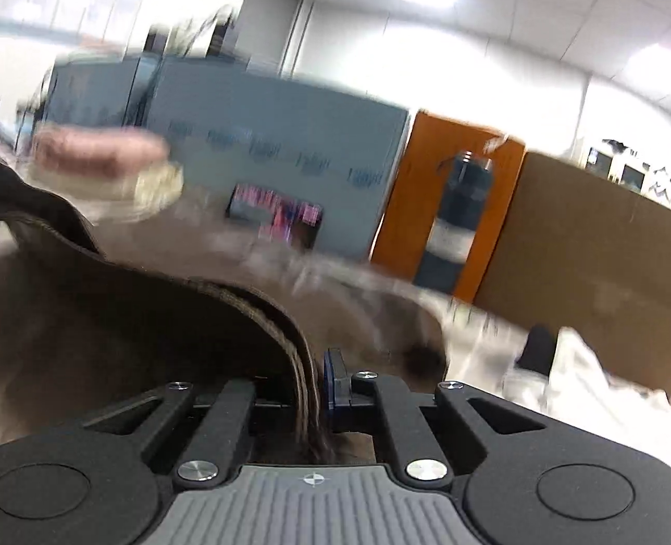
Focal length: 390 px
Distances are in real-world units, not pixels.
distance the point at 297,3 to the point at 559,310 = 190 inches
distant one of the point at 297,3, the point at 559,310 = The point at 297,3
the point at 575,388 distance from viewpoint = 13 inches
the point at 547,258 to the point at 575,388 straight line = 10 inches
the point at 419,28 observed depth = 148 inches
